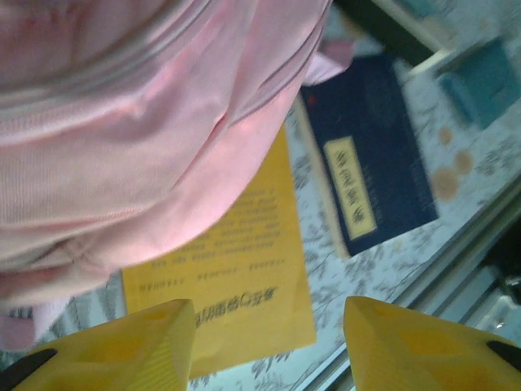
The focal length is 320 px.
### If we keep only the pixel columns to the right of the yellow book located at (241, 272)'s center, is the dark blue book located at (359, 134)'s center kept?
Yes.

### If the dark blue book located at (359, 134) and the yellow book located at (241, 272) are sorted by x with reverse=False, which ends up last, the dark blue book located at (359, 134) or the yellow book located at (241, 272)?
The dark blue book.

